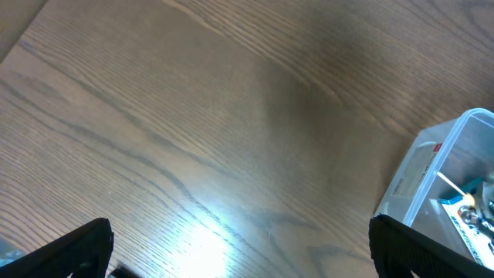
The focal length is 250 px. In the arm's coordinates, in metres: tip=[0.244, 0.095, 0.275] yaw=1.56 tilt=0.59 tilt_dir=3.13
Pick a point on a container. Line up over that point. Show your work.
Container: at (444, 139)
Going straight down, the gripper lands at: (248, 187)
Gap right in the image ≈ 0.233 m
Gap up in the image ≈ 0.064 m
Image right, in the arm's axes = (cos(yaw), sin(yaw)) = (cos(1.56), sin(1.56)) = (0.011, 1.000)
Image up, in the arm's axes = (-sin(yaw), cos(yaw)) = (-1.000, 0.011)
Move = gap right * image right + gap up * image up = 0.233 * (0.011, 1.000) + 0.064 * (-1.000, 0.011) = (-0.061, 0.234) m
Goal = tip + move = (0.244, 0.095) + (-0.061, 0.234) = (0.183, 0.329) m
Distance to move = sqrt((-0.061)^2 + 0.234^2) = 0.242 m
Lined up before the move (within 0.02 m)? 0.242 >= 0.02, so no
